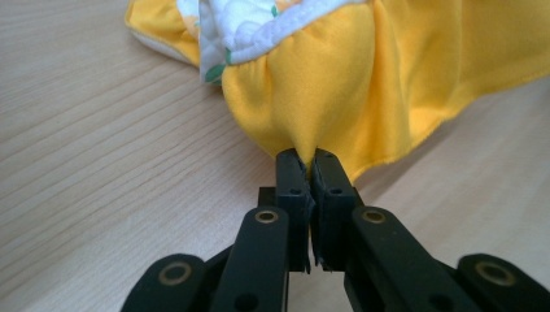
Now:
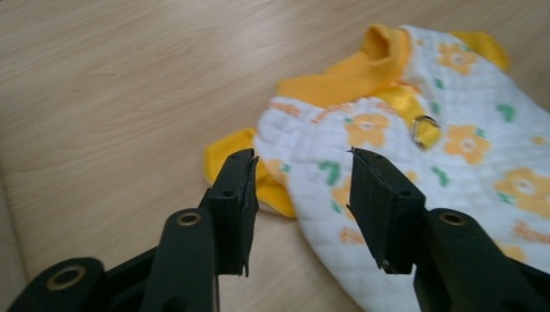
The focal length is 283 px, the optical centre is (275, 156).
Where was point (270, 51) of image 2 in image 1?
out of view
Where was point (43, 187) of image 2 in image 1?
out of view
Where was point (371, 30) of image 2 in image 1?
out of view
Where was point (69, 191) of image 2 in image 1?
out of view
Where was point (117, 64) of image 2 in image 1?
out of view
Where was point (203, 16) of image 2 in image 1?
out of view
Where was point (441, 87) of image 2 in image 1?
out of view
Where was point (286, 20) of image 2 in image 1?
out of view
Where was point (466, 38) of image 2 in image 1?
out of view
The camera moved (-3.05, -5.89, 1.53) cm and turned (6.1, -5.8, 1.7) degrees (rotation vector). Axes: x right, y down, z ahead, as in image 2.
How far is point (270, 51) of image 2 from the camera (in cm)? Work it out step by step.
Same point in image 1: out of view, so can't triangulate
Estimated depth ≈ 24.5 cm
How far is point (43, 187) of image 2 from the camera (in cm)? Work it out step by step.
Same point in image 1: out of view, so can't triangulate
Estimated depth ≈ 17.9 cm
